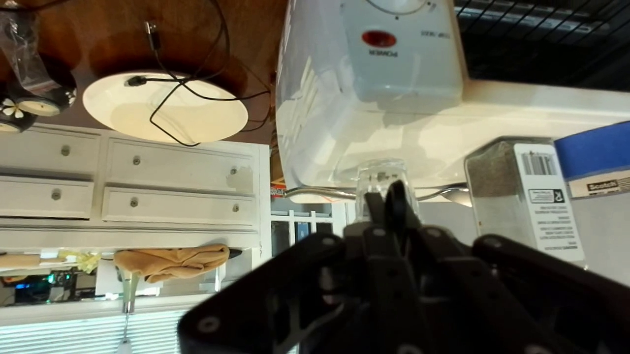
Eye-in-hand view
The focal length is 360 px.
Give the pixel coordinates of the labelled jar.
(521, 196)
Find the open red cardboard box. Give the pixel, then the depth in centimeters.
no open red cardboard box in view
